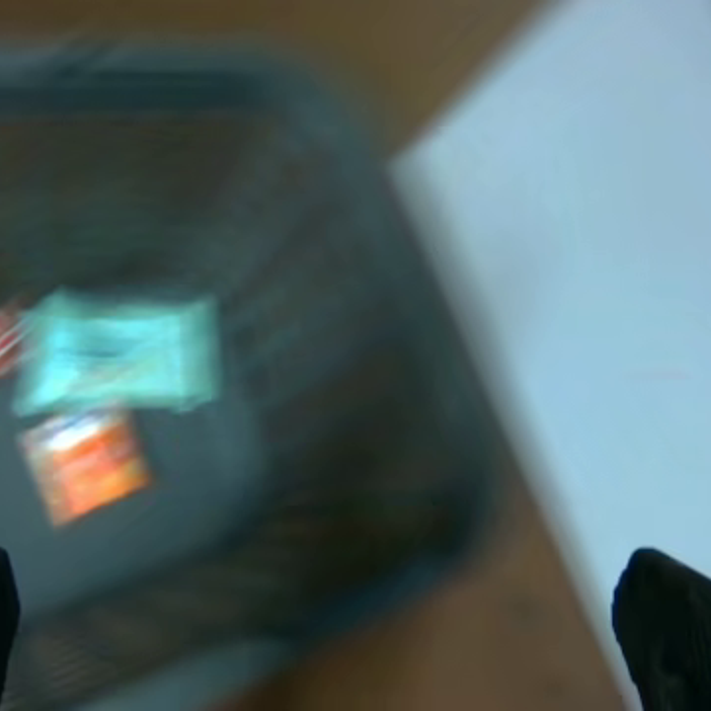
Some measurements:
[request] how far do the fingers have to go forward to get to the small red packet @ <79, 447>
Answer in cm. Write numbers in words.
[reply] Thirty-three centimetres
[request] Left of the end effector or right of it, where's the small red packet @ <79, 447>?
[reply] Left
